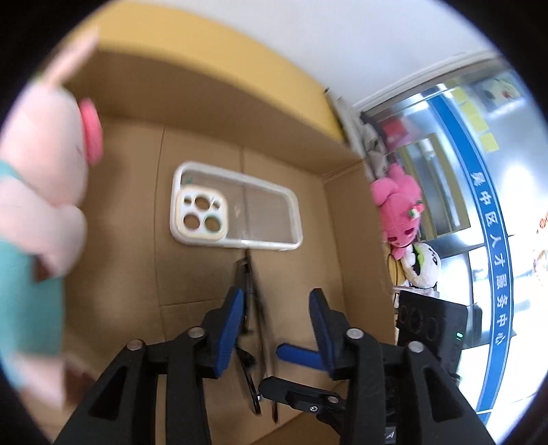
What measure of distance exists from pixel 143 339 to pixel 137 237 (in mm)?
78

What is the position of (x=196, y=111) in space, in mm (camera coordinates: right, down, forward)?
(-75, -120, 164)

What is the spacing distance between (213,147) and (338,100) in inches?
23.01

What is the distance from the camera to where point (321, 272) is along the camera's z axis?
28.0 centimetres

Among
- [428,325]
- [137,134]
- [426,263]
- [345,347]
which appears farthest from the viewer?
[426,263]

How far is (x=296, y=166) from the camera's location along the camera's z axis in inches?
12.02

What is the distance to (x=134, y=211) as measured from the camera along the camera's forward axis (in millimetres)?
138

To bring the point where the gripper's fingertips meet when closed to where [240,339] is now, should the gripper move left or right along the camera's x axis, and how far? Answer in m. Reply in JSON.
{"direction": "left", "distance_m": 0.032}

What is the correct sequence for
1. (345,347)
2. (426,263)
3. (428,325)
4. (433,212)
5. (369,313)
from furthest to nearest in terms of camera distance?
(433,212), (426,263), (369,313), (428,325), (345,347)

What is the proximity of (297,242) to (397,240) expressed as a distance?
36.1 centimetres

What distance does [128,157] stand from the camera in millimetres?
140

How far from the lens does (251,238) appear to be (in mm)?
207

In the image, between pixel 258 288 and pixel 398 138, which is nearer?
pixel 258 288

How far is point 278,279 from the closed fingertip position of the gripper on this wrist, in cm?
9.6

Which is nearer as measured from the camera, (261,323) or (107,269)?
(107,269)

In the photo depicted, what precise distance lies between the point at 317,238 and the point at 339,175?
4.59 inches

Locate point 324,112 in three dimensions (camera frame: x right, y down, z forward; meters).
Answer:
(0.134, -0.342, 0.494)

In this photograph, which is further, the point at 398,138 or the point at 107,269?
the point at 398,138

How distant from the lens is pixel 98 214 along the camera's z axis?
0.116 meters

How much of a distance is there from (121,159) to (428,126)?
0.986 meters

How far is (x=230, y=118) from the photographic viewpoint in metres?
0.186

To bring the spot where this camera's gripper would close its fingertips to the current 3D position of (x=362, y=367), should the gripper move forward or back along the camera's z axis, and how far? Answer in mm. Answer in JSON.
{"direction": "back", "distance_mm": 73}

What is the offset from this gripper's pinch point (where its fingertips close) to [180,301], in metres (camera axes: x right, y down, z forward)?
(-0.075, 0.016, 0.019)

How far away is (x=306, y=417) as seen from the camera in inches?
7.14

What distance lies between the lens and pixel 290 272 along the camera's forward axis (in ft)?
0.789

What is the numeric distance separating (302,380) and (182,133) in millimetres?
308

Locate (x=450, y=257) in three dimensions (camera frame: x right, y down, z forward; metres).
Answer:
(0.659, 0.075, 0.589)
